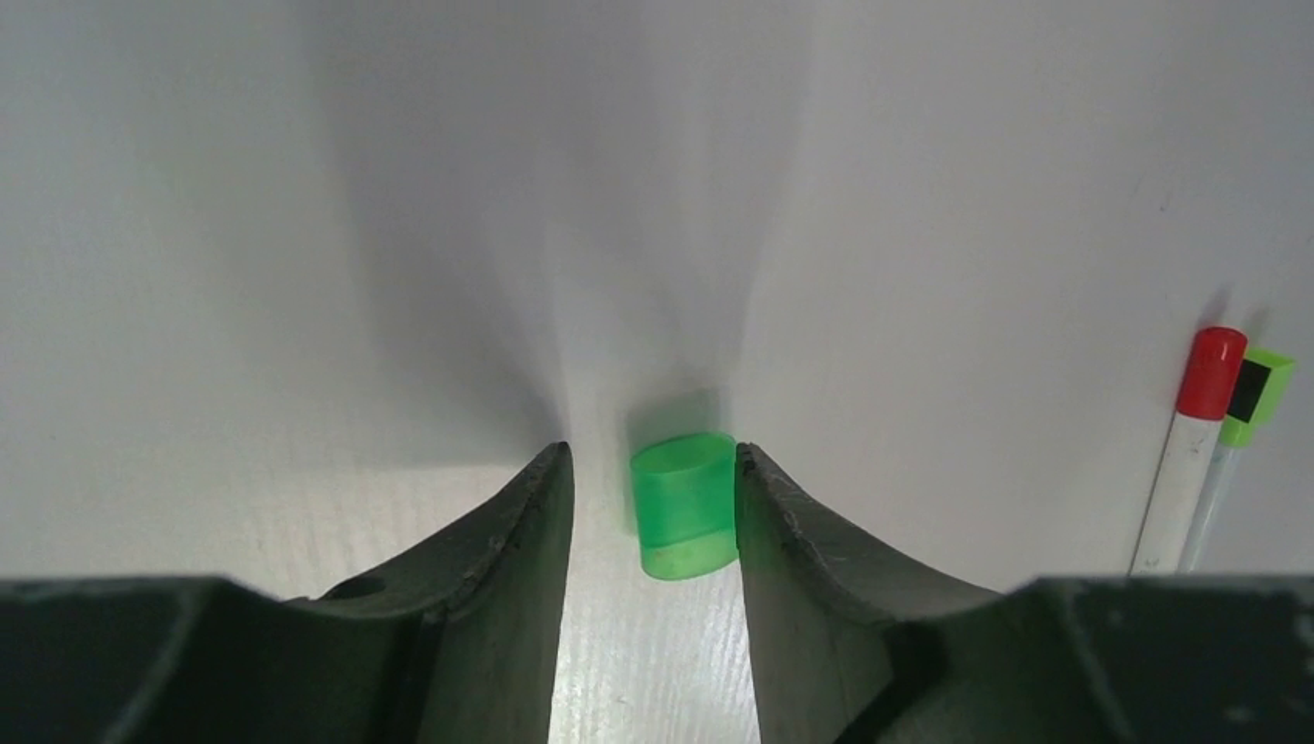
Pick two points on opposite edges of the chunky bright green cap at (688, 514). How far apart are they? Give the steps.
Actual span ≈ 3.5 cm
Edge pixels: (681, 436), (694, 577)
Span in the image = √((694 - 681)² + (577 - 436)²) = 142 px
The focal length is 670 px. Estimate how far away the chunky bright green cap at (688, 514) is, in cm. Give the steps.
Distance from the camera = focal length × actual span / span in the image = 670 × 3.5 / 142 = 16.5 cm
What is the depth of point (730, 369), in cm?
15.8
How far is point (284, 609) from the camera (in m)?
0.039
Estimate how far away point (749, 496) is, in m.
0.125
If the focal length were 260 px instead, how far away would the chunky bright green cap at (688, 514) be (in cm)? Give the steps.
Distance from the camera = focal length × actual span / span in the image = 260 × 3.5 / 142 = 6.4 cm
